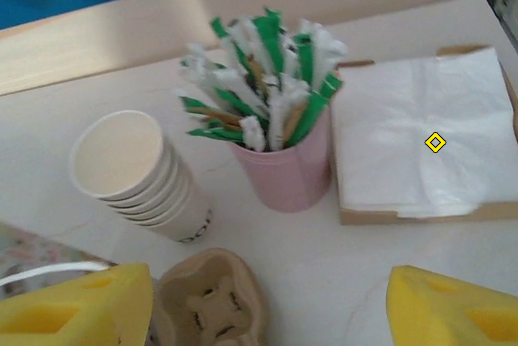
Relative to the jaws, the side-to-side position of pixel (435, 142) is 19.4 centimeters right.
